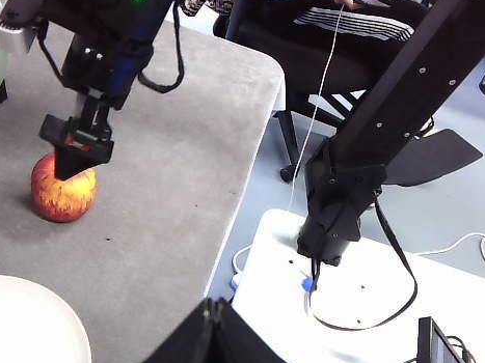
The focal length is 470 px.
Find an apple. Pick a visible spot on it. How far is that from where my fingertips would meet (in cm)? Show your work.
Where the fingertips would meet: pixel (212, 313), depth ~ 13.3 cm
Apple: pixel (61, 201), depth ~ 51.6 cm
Ahead = object depth - fingertip depth = 51.6 - 13.3 = 38.3 cm
Right of the fingertips ~ -16.5 cm
Down from the fingertips ~ -4.6 cm
Straight-line distance = sqrt(ahead**2 + right**2 + down**2) = sqrt(38.3**2 + (-16.5)**2 + (-4.6)**2) = 42.0 cm
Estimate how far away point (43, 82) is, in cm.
71.2
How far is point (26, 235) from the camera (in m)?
0.54
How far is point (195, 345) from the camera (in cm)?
10.0
